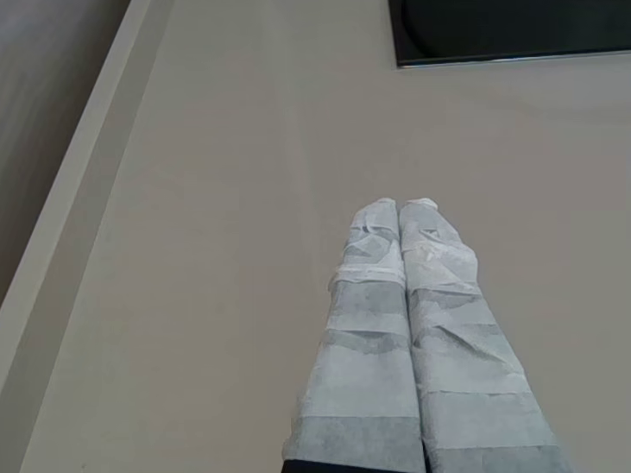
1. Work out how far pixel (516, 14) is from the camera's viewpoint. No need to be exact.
about 0.40 meters
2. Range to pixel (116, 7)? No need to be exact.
about 0.51 meters
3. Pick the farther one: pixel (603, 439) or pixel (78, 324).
pixel (78, 324)
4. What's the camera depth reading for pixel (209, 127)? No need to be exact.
about 0.38 meters
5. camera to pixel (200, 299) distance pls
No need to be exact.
about 0.30 meters
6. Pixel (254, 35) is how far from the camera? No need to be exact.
about 0.44 meters
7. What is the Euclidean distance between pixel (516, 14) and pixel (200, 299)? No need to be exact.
about 0.30 meters
